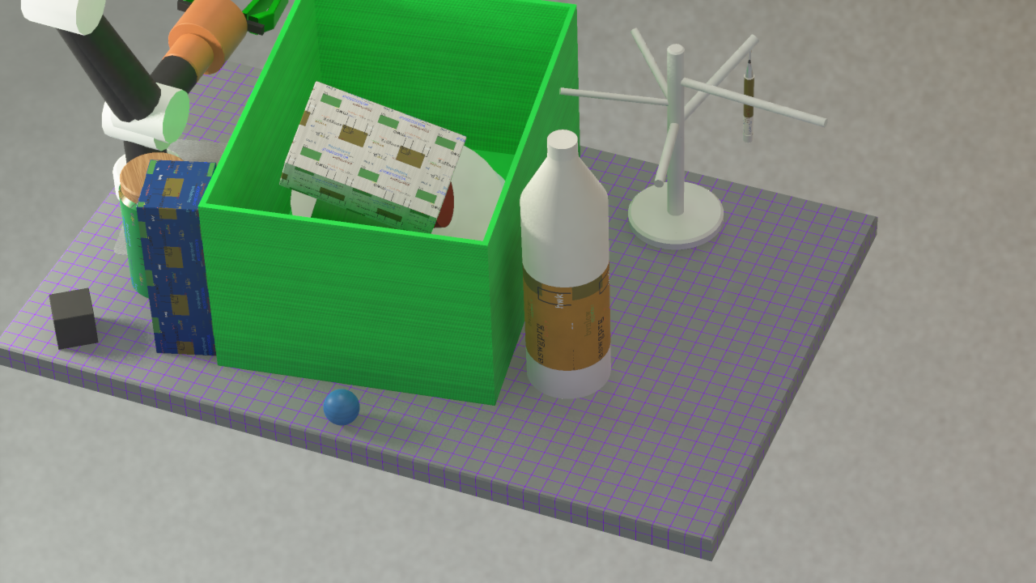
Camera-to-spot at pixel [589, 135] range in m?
4.84 meters
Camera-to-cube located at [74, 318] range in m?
3.56 meters
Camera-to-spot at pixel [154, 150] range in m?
3.71 meters
